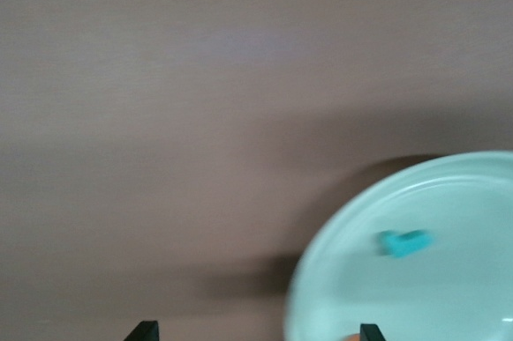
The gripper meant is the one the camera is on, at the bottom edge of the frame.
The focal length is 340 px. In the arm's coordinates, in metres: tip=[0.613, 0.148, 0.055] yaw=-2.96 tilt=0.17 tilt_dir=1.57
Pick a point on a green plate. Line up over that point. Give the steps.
Green plate: pixel (458, 258)
Spot straight below the gripper: (269, 275)
Error right in the picture: about 0.115 m
Error up in the picture: about 0.014 m
Picture right, in the arm's axes = (cos(yaw), sin(yaw)) = (cos(-2.96), sin(-2.96)) = (-0.984, -0.181)
Picture up, in the arm's axes = (-sin(yaw), cos(yaw)) = (0.181, -0.984)
Move = error right * picture right + error up * picture up = 0.115 * (-0.984, -0.181) + 0.014 * (0.181, -0.984) = (-0.111, -0.035) m
Target = tip + move = (0.613, 0.148) + (-0.111, -0.035) = (0.502, 0.113) m
Length of the move = sqrt((-0.111)^2 + (-0.035)^2) = 0.116 m
Lined up before the move (within 0.02 m)? 0.116 >= 0.02, so no
